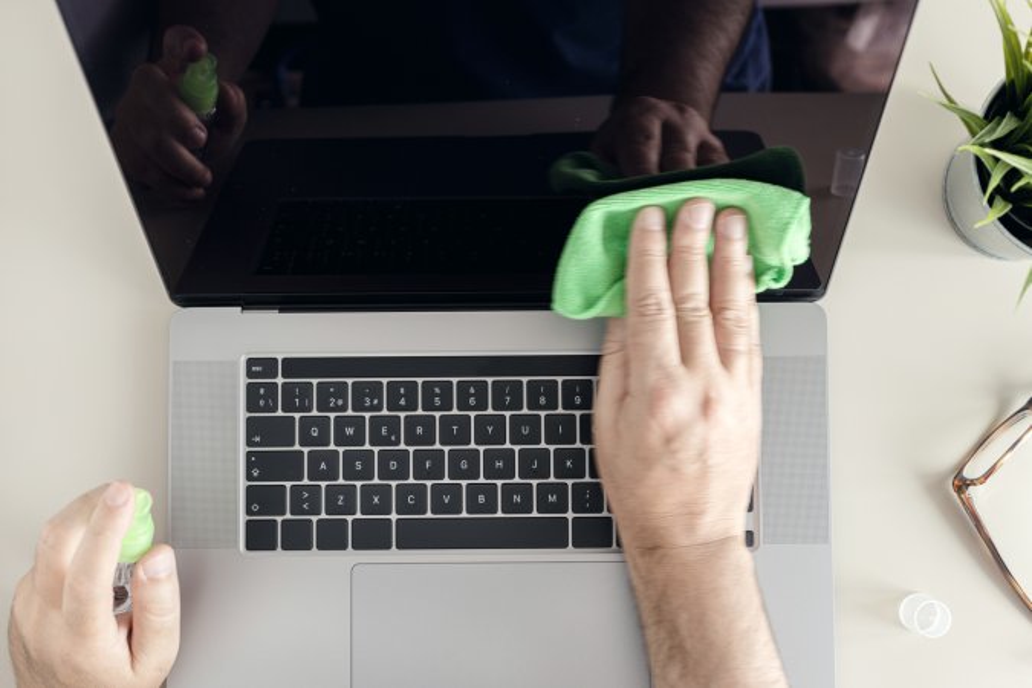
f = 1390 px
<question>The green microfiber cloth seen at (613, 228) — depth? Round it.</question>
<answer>Measured from the camera, the green microfiber cloth seen at (613, 228) is 0.72 meters away.</answer>
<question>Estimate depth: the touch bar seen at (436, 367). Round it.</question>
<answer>The camera depth at the touch bar seen at (436, 367) is 0.76 meters.</answer>
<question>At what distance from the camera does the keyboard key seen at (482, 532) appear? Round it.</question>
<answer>The keyboard key seen at (482, 532) sits 0.76 meters from the camera.</answer>
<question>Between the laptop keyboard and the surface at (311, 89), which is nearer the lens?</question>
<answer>Between the surface at (311, 89) and the laptop keyboard, the one closer to the camera is the surface at (311, 89).</answer>
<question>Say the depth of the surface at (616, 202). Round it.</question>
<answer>As far as I can tell, the surface at (616, 202) is 0.69 meters from the camera.</answer>
